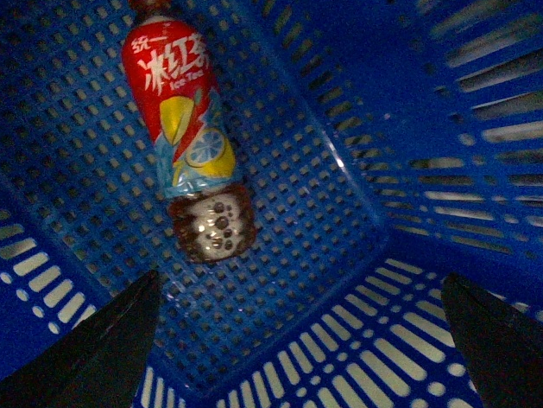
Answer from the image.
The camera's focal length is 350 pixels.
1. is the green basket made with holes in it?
it has holes, but it's blue, not green
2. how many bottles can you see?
just one
3. Does the gap between the lens and the blue plastic lattice basket at pixel <477, 124> exceed 39 cm?
no
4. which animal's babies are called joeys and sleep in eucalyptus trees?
the koala
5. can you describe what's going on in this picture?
a bottle of ice tea with a red, yellow and light blue label is lying in a blue plastic basket full of holes. the lighting is pretty dim, and dark gripper fingers poke in at the bottom left and right.
6. Is the spot at pixel <531, 288> farther from the camera than the spot at pixel <90, 188>, or is it the other way around?
the spot at pixel <90, 188>
